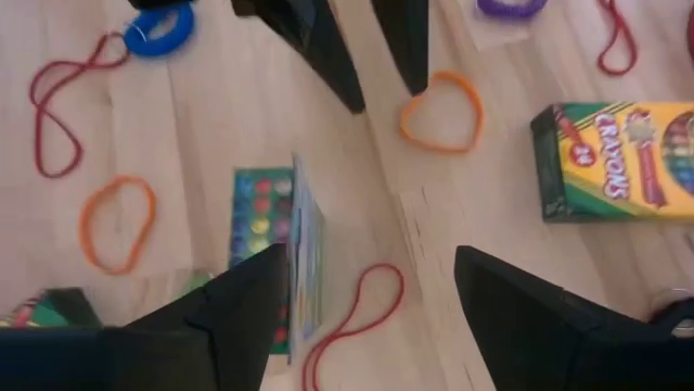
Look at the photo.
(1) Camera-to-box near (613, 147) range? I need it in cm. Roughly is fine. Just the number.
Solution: 21
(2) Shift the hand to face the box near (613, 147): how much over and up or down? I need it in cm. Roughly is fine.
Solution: right 15, up 1
